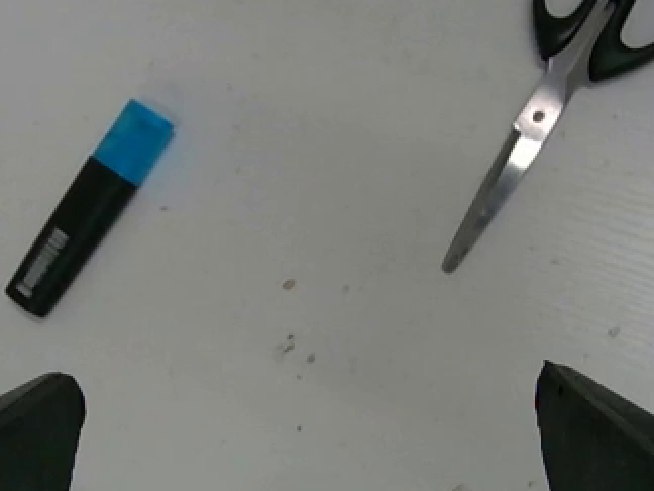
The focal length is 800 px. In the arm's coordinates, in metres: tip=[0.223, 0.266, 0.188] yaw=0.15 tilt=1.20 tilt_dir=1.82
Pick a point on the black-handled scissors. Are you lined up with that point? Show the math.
Black-handled scissors: pixel (588, 35)
Where the gripper would land, going straight down: (433, 465)
Offset right in the image ≈ 0.073 m
Offset up in the image ≈ 0.166 m
Image right, in the arm's axes = (cos(yaw), sin(yaw)) = (cos(0.15), sin(0.15)) = (0.989, 0.149)
Image up, in the arm's axes = (-sin(yaw), cos(yaw)) = (-0.149, 0.989)
Move = offset right × image right + offset up × image up = 0.073 × (0.989, 0.149) + 0.166 × (-0.149, 0.989) = (0.047, 0.175) m
Target = tip + move = (0.223, 0.266) + (0.047, 0.175) = (0.270, 0.441) m
Length of the move = √(0.047² + 0.175²) = 0.181 m
Lined up (within 0.02 m)? 0.181 ≥ 0.02, so no
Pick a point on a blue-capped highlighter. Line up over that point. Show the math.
Blue-capped highlighter: pixel (122, 162)
Where the gripper would land, going straight down: (433, 465)
Offset right in the image ≈ -0.128 m
Offset up in the image ≈ 0.132 m
Image right, in the arm's axes = (cos(yaw), sin(yaw)) = (cos(0.15), sin(0.15)) = (0.989, 0.149)
Image up, in the arm's axes = (-sin(yaw), cos(yaw)) = (-0.149, 0.989)
Move = offset right × image right + offset up × image up = -0.128 × (0.989, 0.149) + 0.132 × (-0.149, 0.989) = (-0.146, 0.111) m
Target = tip + move = (0.223, 0.266) + (-0.146, 0.111) = (0.077, 0.377) m
Length of the move = √((-0.146)² + 0.111²) = 0.183 m
Already lined up (within 0.02 m)? 0.183 ≥ 0.02, so no
